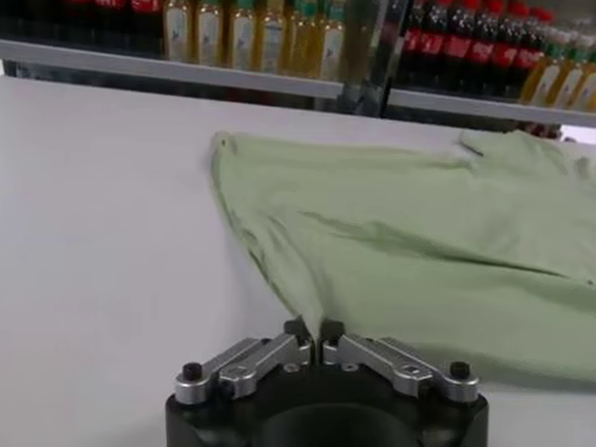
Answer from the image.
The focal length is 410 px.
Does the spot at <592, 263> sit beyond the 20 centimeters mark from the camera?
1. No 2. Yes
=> 2.
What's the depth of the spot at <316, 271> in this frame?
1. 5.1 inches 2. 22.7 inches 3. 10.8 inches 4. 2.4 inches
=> 3.
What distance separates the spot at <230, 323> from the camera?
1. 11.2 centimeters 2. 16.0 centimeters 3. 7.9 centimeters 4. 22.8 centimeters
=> 4.
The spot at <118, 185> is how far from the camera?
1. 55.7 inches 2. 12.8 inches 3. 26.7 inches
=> 2.
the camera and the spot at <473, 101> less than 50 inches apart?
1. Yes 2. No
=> 1.
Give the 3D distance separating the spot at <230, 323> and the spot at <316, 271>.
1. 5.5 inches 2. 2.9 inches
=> 2.
